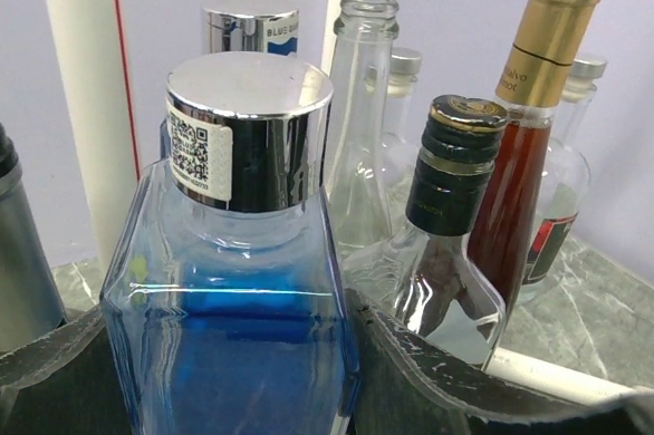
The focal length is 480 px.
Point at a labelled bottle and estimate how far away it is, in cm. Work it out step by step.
Position in the image: (251, 21)
Edges: (203, 24), (298, 25)
Size in pixels = √((298 - 203)² + (25 - 24)²) = 95 px
Actual size ≈ 3.2 cm
Depth = focal length · actual size / size in pixels = 480 · 3.2 / 95 = 16.2 cm
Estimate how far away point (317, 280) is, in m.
0.103
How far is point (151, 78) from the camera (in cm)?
45.9
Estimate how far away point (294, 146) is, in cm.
9.8
